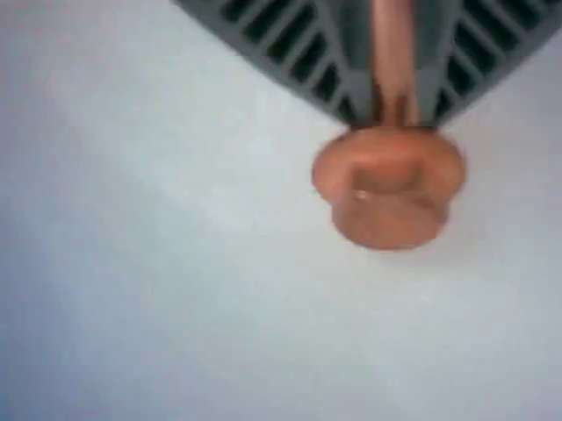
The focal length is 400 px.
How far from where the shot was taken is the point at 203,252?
0.515 ft

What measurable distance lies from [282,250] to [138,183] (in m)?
0.06

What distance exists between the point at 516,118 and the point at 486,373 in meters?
0.11

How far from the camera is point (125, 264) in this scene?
0.16 m

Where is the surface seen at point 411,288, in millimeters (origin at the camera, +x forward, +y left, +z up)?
(158, -52, -31)

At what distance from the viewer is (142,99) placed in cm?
13.4

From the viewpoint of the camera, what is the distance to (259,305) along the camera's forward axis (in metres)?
0.17

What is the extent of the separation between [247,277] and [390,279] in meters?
0.06

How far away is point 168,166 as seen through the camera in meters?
0.14

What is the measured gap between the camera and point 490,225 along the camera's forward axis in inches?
5.79

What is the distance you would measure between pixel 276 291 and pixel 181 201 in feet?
0.17

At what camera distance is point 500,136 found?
0.437 ft

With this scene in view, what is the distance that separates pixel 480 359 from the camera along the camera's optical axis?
0.562 feet

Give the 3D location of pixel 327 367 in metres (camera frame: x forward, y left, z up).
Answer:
(0.177, -0.021, -0.070)

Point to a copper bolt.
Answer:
[386,188]

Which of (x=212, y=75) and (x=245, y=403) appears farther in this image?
(x=245, y=403)
